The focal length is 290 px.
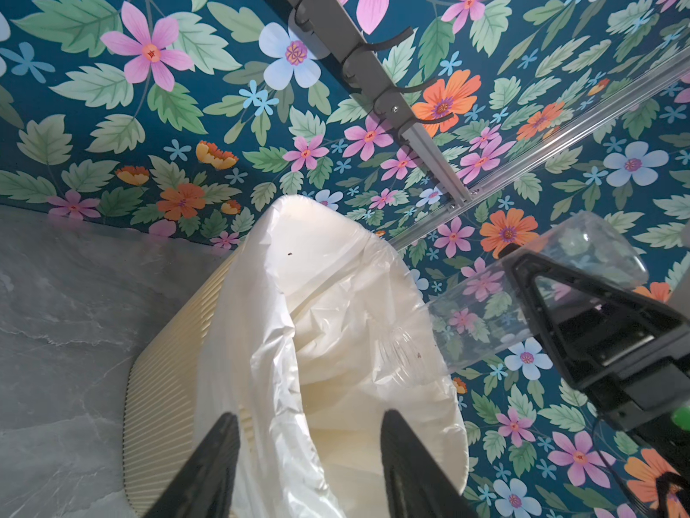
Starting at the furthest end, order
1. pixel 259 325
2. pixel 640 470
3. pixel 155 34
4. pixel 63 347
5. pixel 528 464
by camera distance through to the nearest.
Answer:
pixel 528 464, pixel 640 470, pixel 63 347, pixel 155 34, pixel 259 325

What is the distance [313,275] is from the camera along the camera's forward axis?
13.57 inches

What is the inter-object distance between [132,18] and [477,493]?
39.20 inches

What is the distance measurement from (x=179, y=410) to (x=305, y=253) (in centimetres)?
17.9

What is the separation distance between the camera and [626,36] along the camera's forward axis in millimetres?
506

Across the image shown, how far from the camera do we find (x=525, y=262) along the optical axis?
0.19m

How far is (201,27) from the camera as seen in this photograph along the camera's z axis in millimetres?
273

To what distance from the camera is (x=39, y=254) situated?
31.7 centimetres

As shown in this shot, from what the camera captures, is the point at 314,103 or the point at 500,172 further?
the point at 500,172

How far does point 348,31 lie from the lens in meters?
0.30

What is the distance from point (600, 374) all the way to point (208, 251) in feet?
1.80

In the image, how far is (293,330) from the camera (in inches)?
6.43

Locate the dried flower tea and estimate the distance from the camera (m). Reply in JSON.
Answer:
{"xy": [418, 356], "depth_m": 0.346}

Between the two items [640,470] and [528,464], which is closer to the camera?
[640,470]

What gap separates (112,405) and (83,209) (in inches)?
10.07

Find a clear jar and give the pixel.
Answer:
[493,304]

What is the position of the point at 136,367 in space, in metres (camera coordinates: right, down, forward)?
(-0.255, 0.124, 0.327)

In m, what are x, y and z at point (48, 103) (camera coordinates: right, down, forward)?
(-0.301, -0.148, 0.263)

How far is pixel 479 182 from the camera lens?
751 mm
